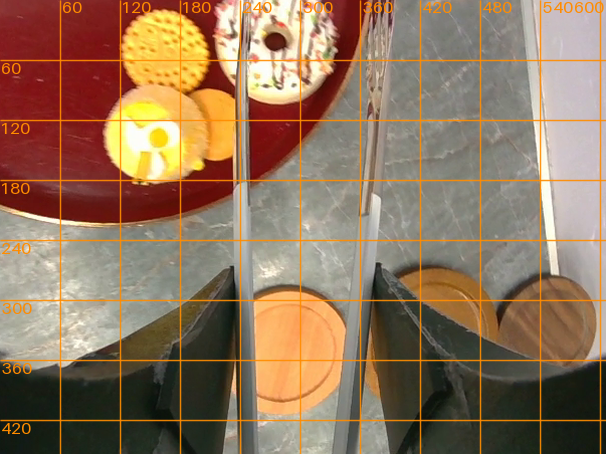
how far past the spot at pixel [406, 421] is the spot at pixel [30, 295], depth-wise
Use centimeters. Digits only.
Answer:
17.6
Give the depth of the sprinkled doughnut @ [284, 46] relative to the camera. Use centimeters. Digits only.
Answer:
24.5
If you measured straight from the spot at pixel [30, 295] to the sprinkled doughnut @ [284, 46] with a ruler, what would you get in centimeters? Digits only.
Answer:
21.4
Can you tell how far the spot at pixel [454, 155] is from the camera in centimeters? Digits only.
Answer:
30.6
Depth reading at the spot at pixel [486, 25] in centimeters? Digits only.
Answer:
29.7
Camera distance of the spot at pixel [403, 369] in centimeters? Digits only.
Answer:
9.4
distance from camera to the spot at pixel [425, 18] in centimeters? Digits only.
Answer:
28.9
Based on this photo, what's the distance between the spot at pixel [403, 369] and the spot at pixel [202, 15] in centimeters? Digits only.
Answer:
24.2
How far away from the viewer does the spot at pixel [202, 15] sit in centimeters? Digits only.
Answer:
25.9
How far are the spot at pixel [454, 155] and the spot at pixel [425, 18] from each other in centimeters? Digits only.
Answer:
9.4
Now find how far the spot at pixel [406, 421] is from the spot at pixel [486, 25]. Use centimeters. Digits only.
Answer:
29.4
